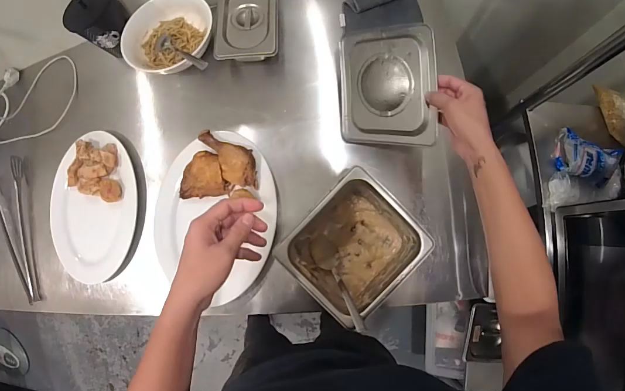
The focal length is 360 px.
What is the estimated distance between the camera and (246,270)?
0.55 m

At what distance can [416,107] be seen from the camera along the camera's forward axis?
1.561ft

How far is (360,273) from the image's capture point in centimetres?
55.6

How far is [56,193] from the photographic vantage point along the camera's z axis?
58.5 cm

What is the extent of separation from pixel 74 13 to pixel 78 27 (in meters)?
0.03

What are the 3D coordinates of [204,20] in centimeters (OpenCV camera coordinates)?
(-18.3, -32.9, 58.9)

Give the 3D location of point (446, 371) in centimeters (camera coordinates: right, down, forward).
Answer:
(46.3, 55.5, 102.7)

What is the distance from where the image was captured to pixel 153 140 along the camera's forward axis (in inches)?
154.28

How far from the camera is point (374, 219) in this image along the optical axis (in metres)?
0.57

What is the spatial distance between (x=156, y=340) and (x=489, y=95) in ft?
4.36

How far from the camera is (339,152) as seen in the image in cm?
312.4

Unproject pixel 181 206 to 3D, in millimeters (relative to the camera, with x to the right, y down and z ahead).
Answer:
(-220, 16, 582)

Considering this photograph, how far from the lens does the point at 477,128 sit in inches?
15.86

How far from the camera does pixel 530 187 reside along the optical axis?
26.48 inches
